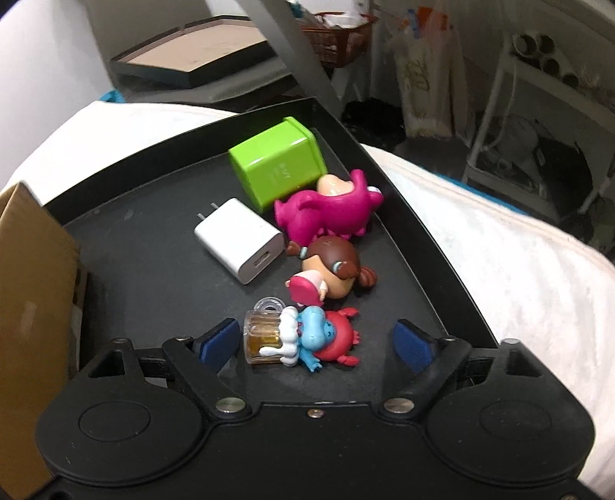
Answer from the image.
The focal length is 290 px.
The z-distance from the camera to the surface at (497,90) is 14.1 in.
The direct distance between the surface at (271,361) and the surface at (497,90) works out to 20.5 in.
Seen from the camera, the surface at (381,68) lies at a depth of 23.3 in.
The depth of the surface at (271,361) is 5.4 in.
From where the picture was taken, the surface at (487,345) is about 4.7 in away.
The surface at (350,447) appears at a camera distance of 1.8 in.
As far as I can tell, the surface at (481,276) is 6.3 in from the camera.
The surface at (220,179) and the surface at (350,447) sit about 8.5 in from each other.
